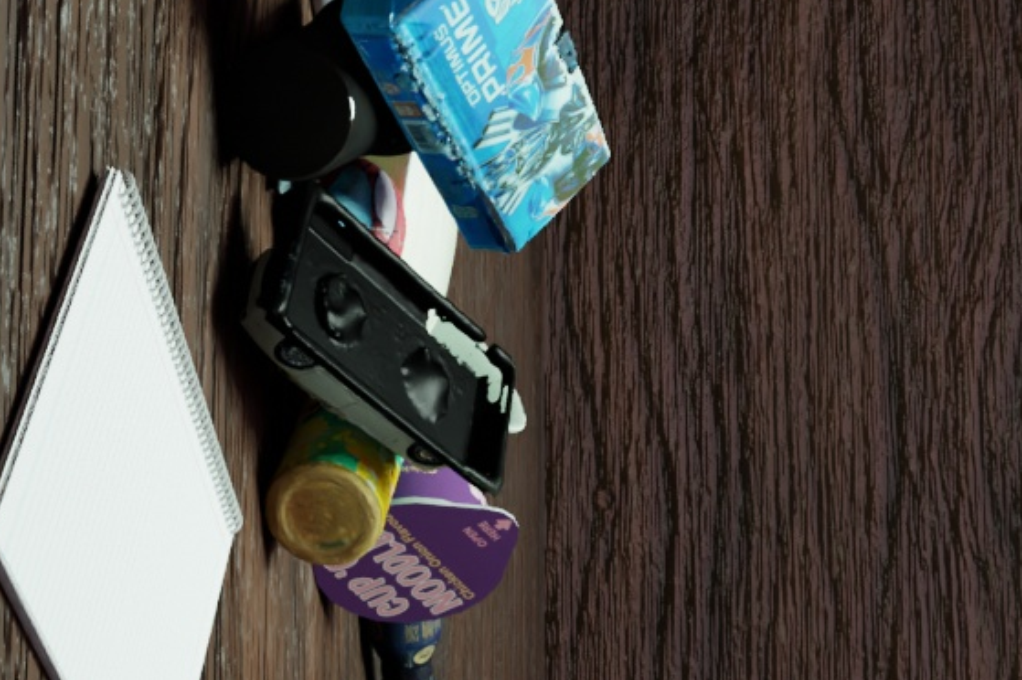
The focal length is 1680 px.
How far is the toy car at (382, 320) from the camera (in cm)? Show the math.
Endpoints: (257, 262), (503, 474)
Real span ≈ 17.8 cm
Apparent span = √((503 - 257)² + (474 - 262)²) = 325 px
Distance from the camera = focal length · real span / apparent span = 1680 · 17.8 / 325 = 92.0 cm
